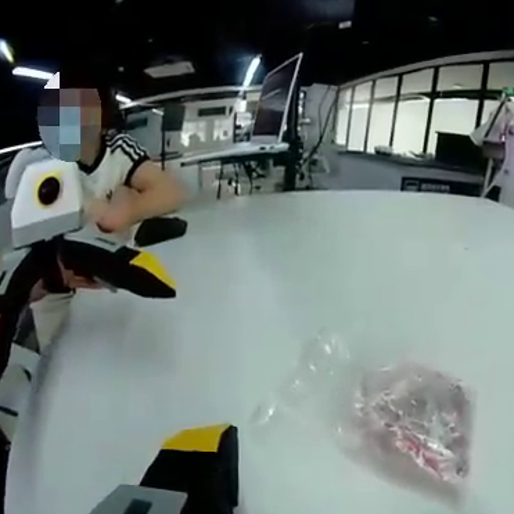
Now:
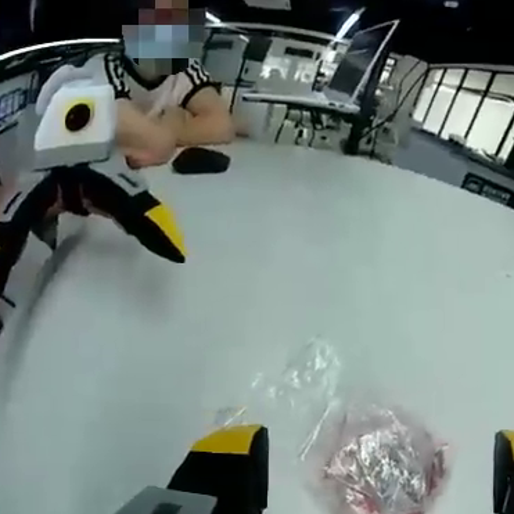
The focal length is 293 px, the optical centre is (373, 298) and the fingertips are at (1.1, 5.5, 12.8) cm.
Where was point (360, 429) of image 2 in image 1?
[383, 385]
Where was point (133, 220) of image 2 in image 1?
[119, 273]
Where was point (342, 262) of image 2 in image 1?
[317, 275]
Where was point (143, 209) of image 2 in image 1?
[127, 260]
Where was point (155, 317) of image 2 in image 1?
[163, 362]
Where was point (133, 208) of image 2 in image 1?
[117, 262]
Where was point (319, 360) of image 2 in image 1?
[328, 348]
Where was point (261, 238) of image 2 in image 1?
[238, 277]
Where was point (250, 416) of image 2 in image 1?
[281, 408]
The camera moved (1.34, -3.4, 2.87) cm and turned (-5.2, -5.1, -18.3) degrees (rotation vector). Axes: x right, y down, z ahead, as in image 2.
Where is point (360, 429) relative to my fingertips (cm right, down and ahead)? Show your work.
Match in image 1: (383, 385)
Lens distortion: too large to triangulate
Estimated depth ≈ 16.4 cm
Right of the camera ≈ -0.8 cm
Down from the camera ≈ 7.9 cm
Offset = (right, down, depth) − fingertips = (-0.8, 7.9, 16.4) − (1.1, 5.5, 12.8) = (-1.9, 2.4, 3.6) cm
Between the fingers? no
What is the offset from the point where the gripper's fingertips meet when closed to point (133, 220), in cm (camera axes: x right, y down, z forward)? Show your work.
Match in image 1: (119, 273)
Lens distortion: too large to triangulate
Estimated depth ≈ 13.7 cm
Right of the camera ≈ -15.5 cm
Down from the camera ≈ -5.0 cm
Offset = (right, down, depth) − fingertips = (-15.5, -5.0, 13.7) − (1.1, 5.5, 12.8) = (-16.6, -10.5, 0.9) cm
Between the fingers? no
